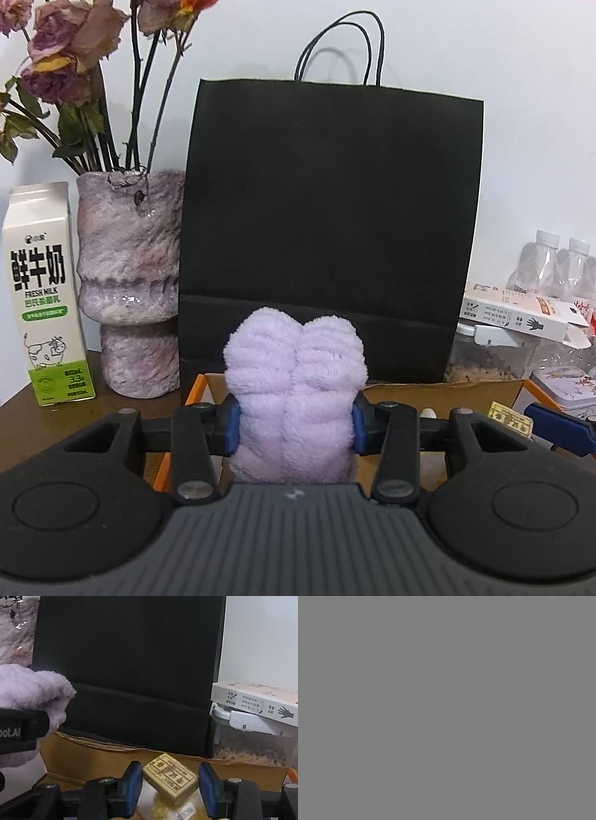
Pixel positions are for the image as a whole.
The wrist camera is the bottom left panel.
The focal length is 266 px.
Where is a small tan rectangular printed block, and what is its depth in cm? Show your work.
Location: (170, 778)
Endpoints: (154, 758), (189, 796)
Size in the image = sqrt((189 - 154)^2 + (796 - 758)^2) = 52 px
Actual size: about 3.0 cm
Distance from the camera = focal length * actual size / size in the image = 266 * 3.0 / 52 = 15.3 cm
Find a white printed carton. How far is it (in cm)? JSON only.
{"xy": [277, 709], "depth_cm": 25.4}
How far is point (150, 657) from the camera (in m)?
0.289
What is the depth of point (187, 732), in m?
0.293
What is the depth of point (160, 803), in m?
0.169
